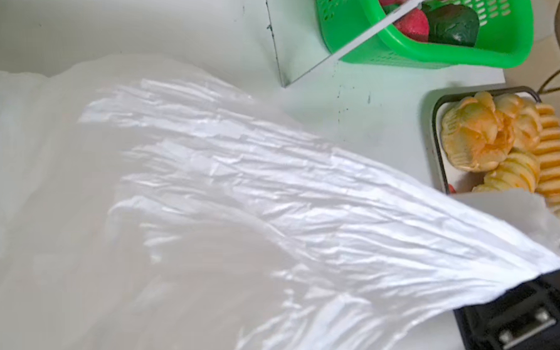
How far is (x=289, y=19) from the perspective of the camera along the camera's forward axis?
1.493 feet

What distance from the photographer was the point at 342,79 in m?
0.483

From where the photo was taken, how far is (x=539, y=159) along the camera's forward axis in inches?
24.11

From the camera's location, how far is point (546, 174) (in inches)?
24.05

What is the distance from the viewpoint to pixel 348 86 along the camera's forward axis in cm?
48.6

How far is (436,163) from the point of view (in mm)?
541

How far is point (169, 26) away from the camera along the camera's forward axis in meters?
0.372

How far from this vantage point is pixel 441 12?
1.724 feet

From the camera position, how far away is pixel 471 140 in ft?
1.733
